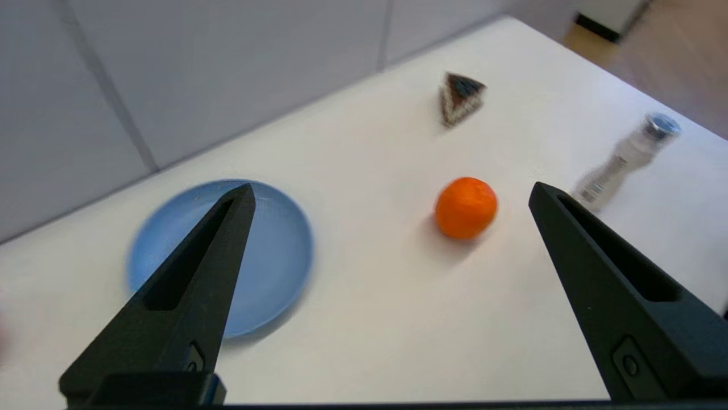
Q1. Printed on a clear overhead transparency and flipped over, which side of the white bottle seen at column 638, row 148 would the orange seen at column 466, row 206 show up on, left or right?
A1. right

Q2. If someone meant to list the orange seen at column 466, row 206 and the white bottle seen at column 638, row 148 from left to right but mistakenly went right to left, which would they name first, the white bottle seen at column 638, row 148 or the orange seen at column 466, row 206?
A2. the white bottle

